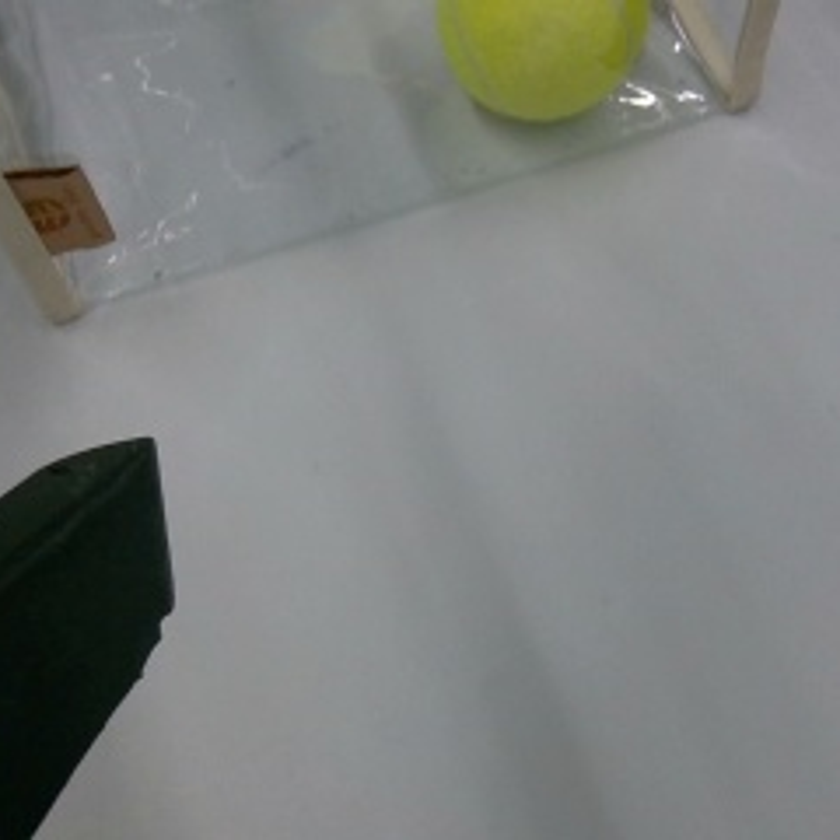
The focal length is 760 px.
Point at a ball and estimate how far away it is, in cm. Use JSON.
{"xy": [537, 54], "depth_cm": 22.4}
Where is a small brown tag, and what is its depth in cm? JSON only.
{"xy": [57, 211], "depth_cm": 19.6}
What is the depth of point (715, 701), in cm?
20.5
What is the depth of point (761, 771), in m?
0.20
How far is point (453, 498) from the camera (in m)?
0.22
